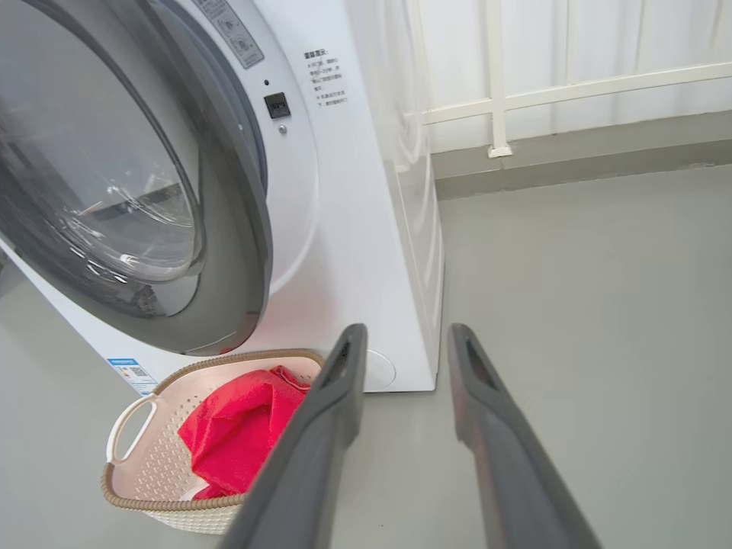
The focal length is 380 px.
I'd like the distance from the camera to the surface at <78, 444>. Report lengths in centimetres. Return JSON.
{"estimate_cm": 75.0}
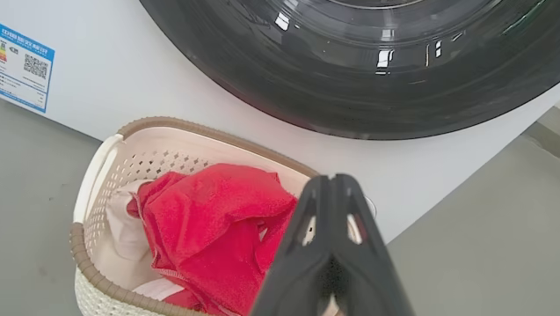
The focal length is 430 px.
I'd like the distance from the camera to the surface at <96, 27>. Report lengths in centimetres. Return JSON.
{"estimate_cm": 46.9}
